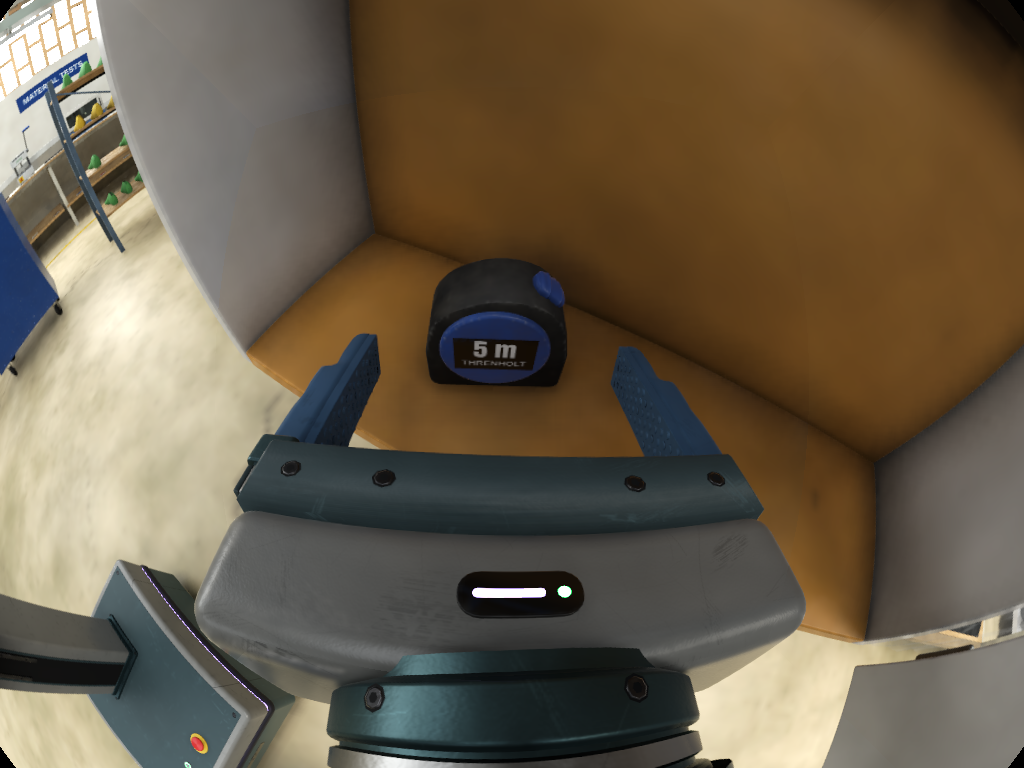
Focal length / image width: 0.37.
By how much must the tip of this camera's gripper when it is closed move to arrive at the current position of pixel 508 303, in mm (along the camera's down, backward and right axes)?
(-23, 7, 4)

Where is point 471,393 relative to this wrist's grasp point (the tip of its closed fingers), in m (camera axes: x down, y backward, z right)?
(0.016, -0.044, -0.016)

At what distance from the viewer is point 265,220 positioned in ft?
0.587

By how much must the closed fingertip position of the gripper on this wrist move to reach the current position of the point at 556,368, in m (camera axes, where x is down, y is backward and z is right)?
(0.003, -0.032, 0.029)

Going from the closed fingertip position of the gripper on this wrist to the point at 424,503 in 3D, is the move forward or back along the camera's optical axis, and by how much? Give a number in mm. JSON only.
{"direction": "back", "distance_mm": 98}

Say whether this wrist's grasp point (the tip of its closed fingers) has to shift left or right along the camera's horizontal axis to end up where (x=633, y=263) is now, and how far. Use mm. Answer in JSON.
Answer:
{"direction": "right", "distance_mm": 77}

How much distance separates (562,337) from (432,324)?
0.060 m

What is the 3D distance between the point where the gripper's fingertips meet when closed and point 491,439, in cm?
5.0

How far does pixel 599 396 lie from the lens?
0.213 metres

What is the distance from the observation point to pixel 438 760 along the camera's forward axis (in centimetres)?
2.6

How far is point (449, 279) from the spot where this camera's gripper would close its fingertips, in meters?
0.046

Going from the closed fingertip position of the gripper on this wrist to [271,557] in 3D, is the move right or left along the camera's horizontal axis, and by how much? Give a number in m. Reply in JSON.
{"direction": "left", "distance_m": 0.034}

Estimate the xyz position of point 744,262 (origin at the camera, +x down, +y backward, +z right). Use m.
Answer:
(-0.065, -0.168, 0.123)

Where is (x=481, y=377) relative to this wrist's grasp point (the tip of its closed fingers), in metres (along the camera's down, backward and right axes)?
(0.008, -0.032, -0.010)

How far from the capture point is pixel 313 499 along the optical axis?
6.2cm

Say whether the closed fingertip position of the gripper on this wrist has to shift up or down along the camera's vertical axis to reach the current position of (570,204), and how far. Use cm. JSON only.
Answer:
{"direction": "up", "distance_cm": 9.0}

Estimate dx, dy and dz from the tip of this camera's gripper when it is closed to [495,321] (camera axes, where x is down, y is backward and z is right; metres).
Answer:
(-0.016, 0.004, -0.001)

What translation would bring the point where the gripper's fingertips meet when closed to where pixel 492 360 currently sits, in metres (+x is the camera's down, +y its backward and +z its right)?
(-0.001, -0.020, -0.004)

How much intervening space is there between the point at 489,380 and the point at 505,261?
2.48 inches

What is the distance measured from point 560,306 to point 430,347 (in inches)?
2.55
